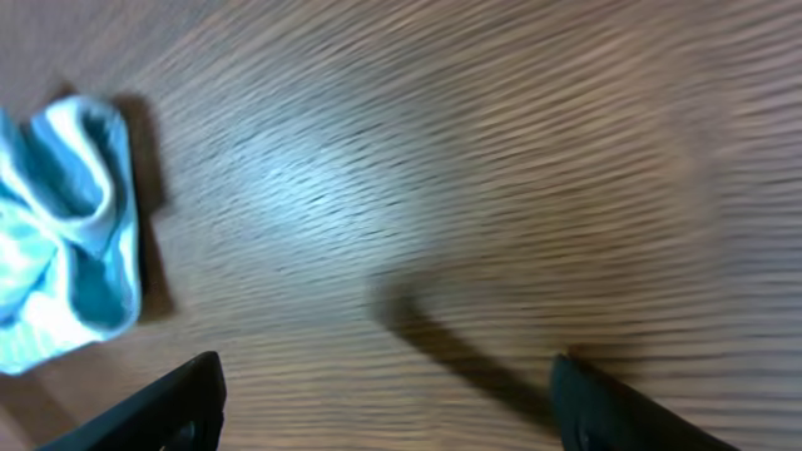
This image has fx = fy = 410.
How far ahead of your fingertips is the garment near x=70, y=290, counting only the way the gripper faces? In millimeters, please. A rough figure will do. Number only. 56
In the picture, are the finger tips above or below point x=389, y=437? above
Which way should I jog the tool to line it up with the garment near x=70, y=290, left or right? left
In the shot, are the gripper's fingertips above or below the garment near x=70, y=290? below
